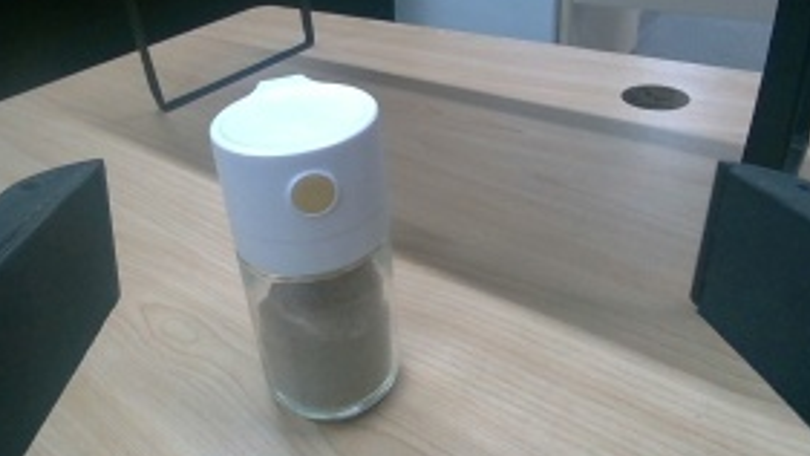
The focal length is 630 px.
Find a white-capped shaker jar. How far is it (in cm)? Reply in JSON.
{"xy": [295, 134], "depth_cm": 26.2}
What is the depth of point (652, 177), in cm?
49.5
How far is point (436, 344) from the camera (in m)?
0.36
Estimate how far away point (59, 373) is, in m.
0.08
